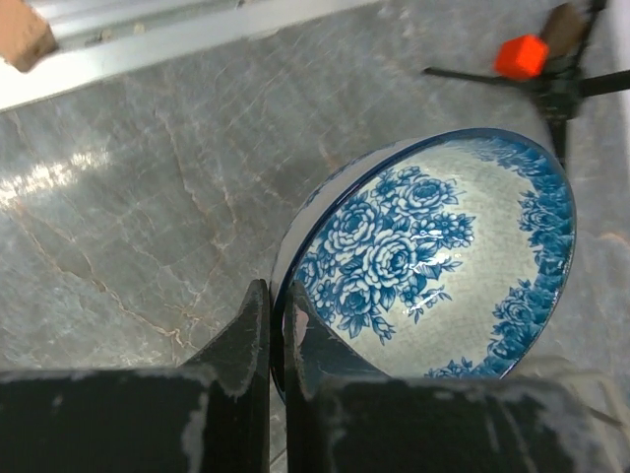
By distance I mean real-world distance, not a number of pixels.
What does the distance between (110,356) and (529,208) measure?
0.253 metres

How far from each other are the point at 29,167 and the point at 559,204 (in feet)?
0.879

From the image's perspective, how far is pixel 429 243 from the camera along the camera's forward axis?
0.597 ft

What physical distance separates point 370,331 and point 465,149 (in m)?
0.083

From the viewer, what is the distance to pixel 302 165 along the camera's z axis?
0.309 metres

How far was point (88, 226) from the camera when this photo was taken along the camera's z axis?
25.2 centimetres

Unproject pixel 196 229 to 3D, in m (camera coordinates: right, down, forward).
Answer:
(-0.080, -0.005, 0.281)

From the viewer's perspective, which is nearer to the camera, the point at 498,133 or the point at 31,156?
the point at 498,133

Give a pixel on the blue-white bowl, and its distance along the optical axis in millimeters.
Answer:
(441,256), 186 millimeters

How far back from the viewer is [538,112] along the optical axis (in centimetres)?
39.4

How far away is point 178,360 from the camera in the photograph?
0.942 ft

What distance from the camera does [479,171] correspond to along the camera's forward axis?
0.162 metres

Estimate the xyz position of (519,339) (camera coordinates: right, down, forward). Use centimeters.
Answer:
(8.2, 4.2, 17.7)

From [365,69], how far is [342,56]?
0.070 ft

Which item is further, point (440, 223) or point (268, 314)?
point (440, 223)

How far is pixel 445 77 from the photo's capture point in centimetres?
35.3

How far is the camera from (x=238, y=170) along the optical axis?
0.289m

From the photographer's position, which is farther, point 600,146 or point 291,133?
point 600,146
